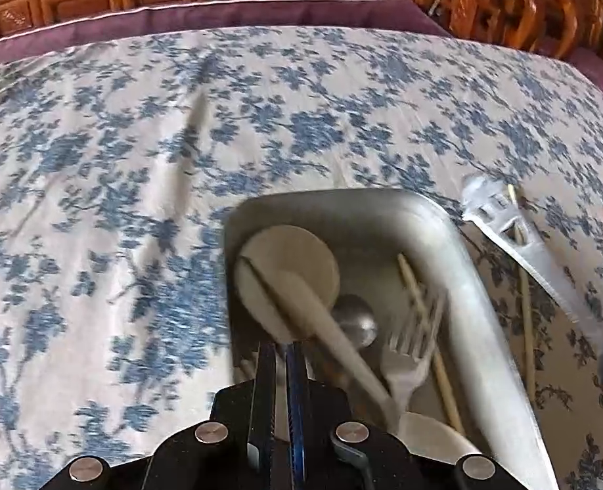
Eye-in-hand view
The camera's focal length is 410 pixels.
[INFO] closest between the grey rectangular tray at x=462, y=298 and the blue-floral tablecloth at x=52, y=233: the grey rectangular tray
[INFO] depth at the spot at x=306, y=406: 9.0 centimetres
[INFO] measured depth of the spot at x=22, y=245: 24.2 centimetres
[INFO] farther from viewpoint the spot at x=302, y=474 vs the spot at x=73, y=54: the spot at x=73, y=54
[INFO] relative depth the spot at x=84, y=37 wrt the spot at x=164, y=275: 55.9 centimetres
[INFO] the grey rectangular tray at x=462, y=298 to the spot at x=73, y=54 dist: 56.6 centimetres
[INFO] direct distance the blue-floral tablecloth at x=52, y=233–the spot at x=22, y=245: 2.5 centimetres
[INFO] the spot at x=406, y=38 depth estimate: 54.0 centimetres
